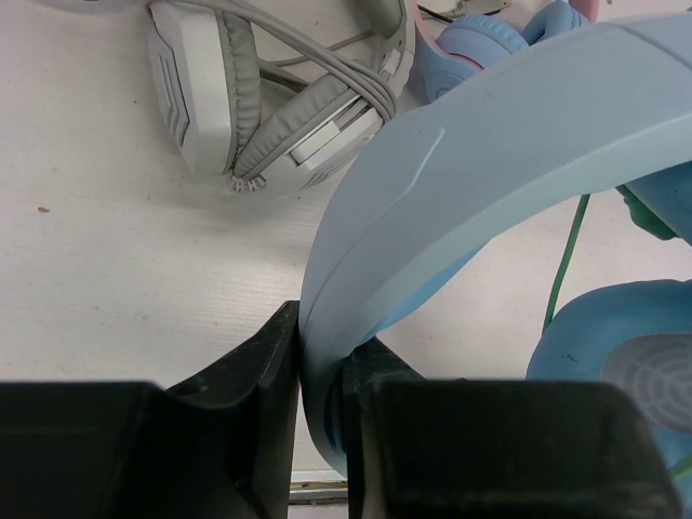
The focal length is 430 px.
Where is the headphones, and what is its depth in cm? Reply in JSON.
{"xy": [208, 69], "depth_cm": 23.2}
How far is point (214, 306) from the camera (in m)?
0.346
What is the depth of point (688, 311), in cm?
16.4
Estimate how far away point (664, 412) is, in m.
0.159
